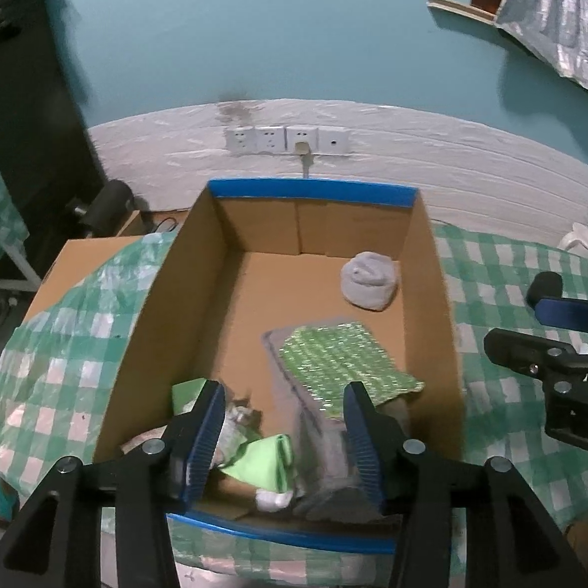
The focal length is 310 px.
Would the cardboard box @ (183,291) be right of centre in a horizontally flipped copy of this image? Format: JSON
Answer:
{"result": "yes"}
After spinning the image half a turn, is the cardboard box @ (183,291) on the left-hand side? Format: JSON
Answer:
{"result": "no"}
